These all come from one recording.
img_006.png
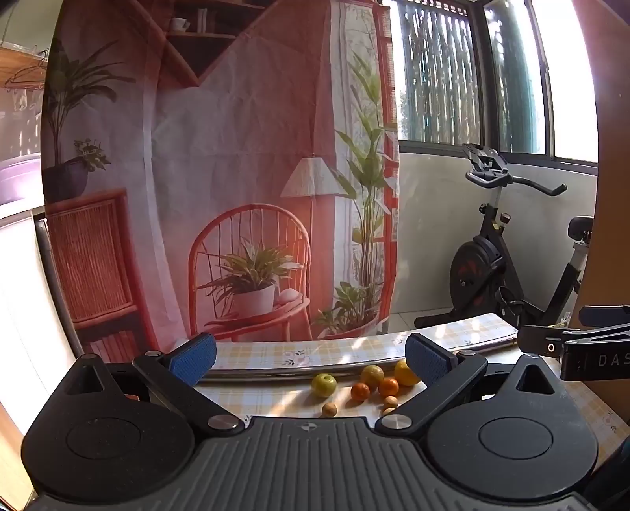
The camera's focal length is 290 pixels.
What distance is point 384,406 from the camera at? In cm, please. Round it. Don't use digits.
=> Forty-seven centimetres
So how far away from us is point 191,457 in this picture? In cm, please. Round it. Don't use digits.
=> Five centimetres
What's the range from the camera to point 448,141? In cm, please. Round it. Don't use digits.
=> One hundred sixty centimetres
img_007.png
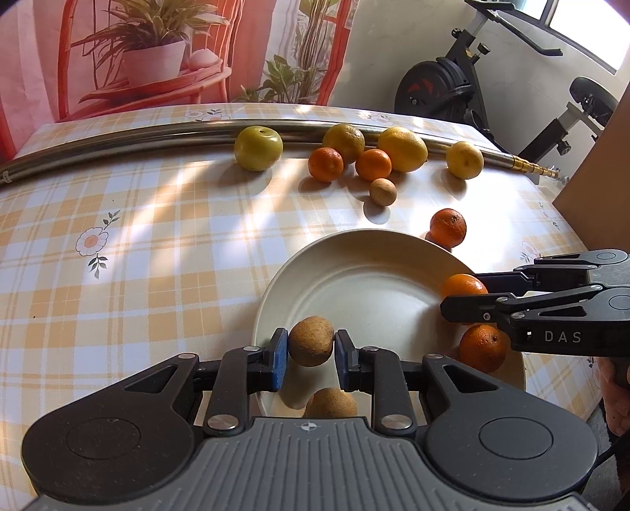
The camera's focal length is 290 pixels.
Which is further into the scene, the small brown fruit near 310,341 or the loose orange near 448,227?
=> The loose orange
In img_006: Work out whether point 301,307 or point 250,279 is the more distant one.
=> Point 301,307
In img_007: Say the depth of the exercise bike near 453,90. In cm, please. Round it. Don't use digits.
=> Ninety-four centimetres
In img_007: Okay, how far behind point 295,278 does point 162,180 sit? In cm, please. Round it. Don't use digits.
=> Six centimetres
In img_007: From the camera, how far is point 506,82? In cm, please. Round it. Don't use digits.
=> Ninety-three centimetres
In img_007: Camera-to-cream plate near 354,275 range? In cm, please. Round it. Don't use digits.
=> Twenty-one centimetres
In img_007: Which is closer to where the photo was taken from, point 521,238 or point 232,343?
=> Point 232,343
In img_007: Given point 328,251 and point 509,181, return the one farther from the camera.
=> Point 509,181
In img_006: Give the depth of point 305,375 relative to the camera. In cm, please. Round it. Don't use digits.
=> Fifty-six centimetres
